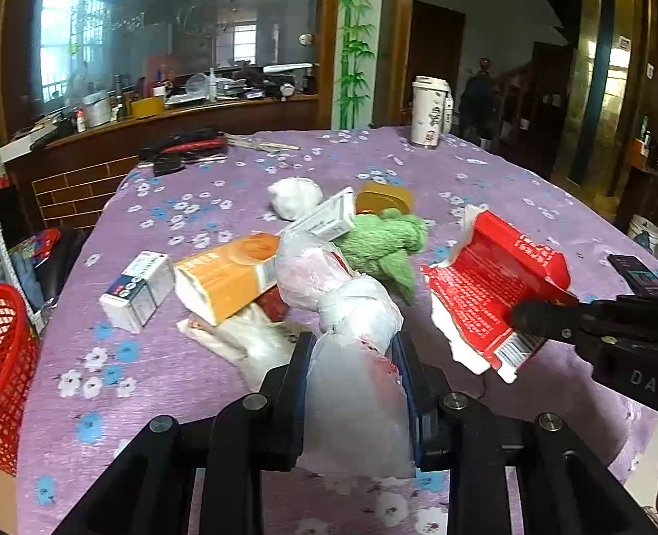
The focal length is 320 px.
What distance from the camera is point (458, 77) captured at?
3949 mm

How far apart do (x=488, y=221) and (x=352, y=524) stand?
0.19 meters

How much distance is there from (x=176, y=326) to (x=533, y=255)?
0.27 m

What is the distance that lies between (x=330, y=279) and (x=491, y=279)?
0.336ft

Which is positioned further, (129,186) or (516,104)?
(516,104)

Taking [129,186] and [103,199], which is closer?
[129,186]

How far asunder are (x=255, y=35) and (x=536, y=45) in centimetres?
474.7

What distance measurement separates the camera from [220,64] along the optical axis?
2.851ft

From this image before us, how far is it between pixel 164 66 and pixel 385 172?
0.87 meters

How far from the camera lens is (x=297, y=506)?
141 mm

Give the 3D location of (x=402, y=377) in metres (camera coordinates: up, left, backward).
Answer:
(-0.035, -0.023, -0.094)

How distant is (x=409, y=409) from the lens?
81mm

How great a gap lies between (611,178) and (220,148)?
2227 millimetres

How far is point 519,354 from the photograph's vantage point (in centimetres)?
14.8

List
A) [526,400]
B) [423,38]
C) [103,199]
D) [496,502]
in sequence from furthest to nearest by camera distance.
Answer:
1. [423,38]
2. [103,199]
3. [526,400]
4. [496,502]

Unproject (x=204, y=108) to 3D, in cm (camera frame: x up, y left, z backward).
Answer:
(45.5, 37.1, -78.8)

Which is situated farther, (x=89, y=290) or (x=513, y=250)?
(x=89, y=290)

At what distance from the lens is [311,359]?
0.10 m

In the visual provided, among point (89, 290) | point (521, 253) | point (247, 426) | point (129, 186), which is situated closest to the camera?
point (247, 426)

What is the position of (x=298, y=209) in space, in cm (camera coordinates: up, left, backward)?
(7.2, 3.9, -39.2)

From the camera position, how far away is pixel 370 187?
0.35m

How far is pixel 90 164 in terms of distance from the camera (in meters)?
0.77

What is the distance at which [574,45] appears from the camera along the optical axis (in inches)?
99.56
